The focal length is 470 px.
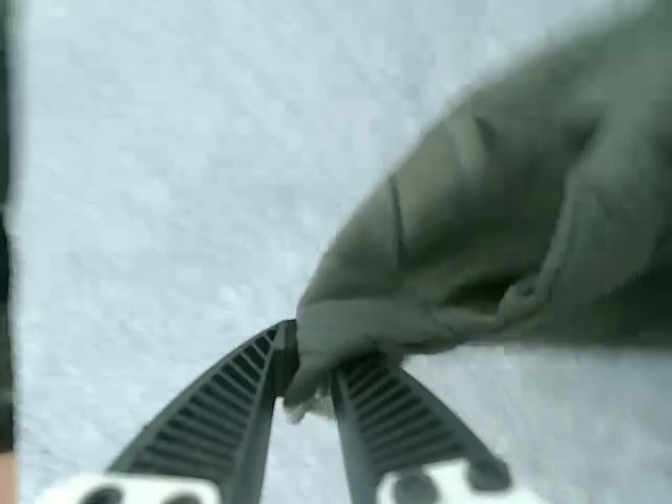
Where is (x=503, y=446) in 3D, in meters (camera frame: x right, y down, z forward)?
(0.074, 0.085, 0.208)

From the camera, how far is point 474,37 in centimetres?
22.5

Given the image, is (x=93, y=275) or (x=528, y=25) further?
(x=93, y=275)

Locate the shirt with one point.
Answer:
(504, 242)

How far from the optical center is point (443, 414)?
0.093 m

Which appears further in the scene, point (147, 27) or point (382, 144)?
point (147, 27)

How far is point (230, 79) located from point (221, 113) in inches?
0.91

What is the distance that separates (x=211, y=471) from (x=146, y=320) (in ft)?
0.949

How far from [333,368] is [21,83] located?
19.75 inches

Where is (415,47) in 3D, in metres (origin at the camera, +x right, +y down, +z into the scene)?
(0.041, -0.104, 0.241)

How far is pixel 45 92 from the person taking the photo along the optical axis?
44.3 cm

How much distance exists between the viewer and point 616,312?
175mm

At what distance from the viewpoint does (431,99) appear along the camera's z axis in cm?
23.5

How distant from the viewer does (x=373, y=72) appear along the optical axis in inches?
9.98

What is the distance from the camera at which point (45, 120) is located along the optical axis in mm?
439

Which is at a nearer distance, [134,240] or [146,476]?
[146,476]

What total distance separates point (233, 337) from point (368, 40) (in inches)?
7.52

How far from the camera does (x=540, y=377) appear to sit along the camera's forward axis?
202 millimetres
